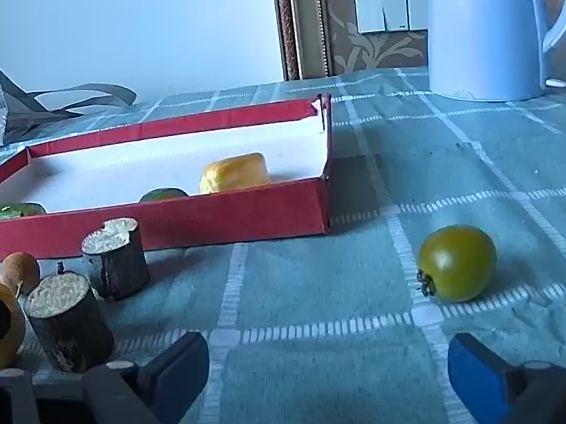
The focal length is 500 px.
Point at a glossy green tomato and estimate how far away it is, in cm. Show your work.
Pixel: (455, 260)
Endpoints: (417, 262), (495, 264)
Apparent size = √((495 - 417)² + (264 - 262)²) = 78 px
Physical size ≈ 3.4 cm
Depth = focal length × physical size / apparent size = 500 × 3.4 / 78 = 21.8 cm
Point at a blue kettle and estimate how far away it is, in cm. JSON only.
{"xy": [488, 37], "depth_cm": 51.1}
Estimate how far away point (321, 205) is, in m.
0.278
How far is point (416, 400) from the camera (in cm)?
17.0
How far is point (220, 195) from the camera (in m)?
0.270
